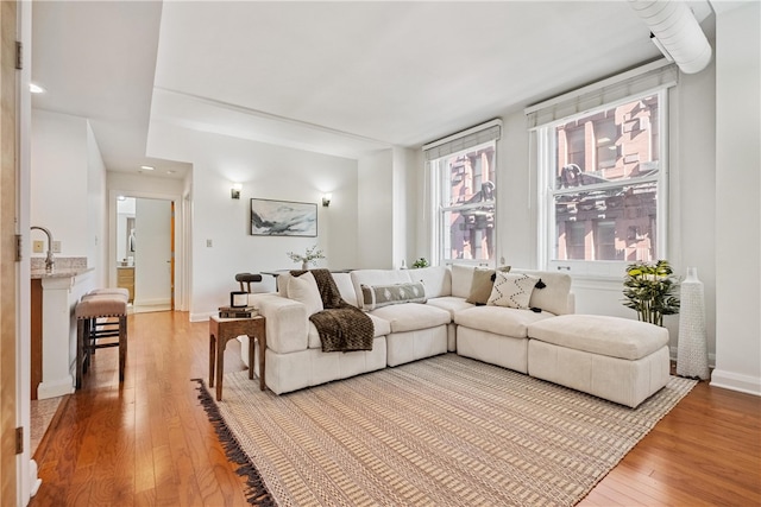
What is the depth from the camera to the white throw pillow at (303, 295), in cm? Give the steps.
Edges: (307, 271), (307, 316)
Real size across the view ≈ 36.9 cm
Size in pixels = 316 − 271 = 45 px
Focal length ≈ 360 px
Depth = focal length × real size ÷ size in pixels = 360 × 36.9 ÷ 45 = 295.2 cm
